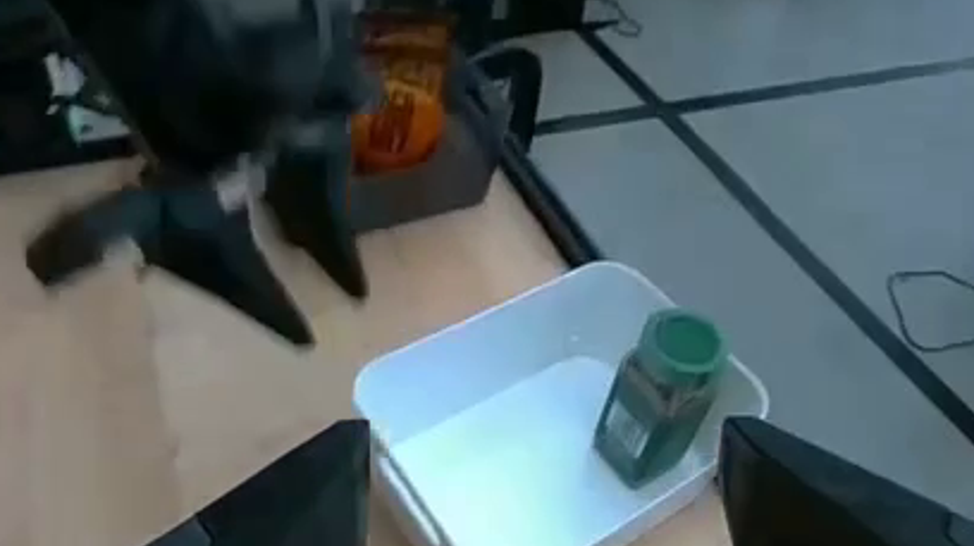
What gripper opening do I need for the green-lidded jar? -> Approximately 1.9 inches
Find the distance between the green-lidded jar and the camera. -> Approximately 15.5 inches
